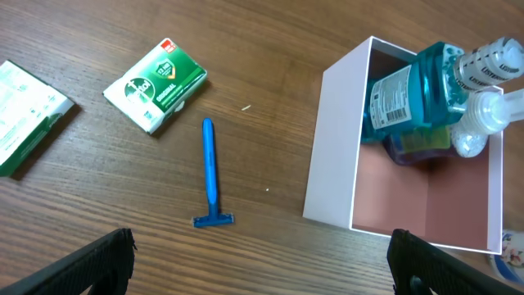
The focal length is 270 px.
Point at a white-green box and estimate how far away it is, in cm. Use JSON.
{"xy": [24, 115], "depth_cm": 22.5}
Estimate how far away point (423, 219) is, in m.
0.37
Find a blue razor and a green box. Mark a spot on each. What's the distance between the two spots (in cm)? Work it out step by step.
Blue razor: pixel (211, 174), depth ~ 27.7 cm
Green box: pixel (155, 86), depth ~ 25.9 cm
Gap across the image ~ 10.1 cm
Depth gap = 27.7 - 25.9 = 1.8 cm
Total distance = sqrt(gap across the image**2 + depth gap**2) = sqrt(10.1**2 + 1.8**2) = 10.3 cm
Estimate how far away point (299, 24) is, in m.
0.35
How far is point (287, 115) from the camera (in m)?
0.33
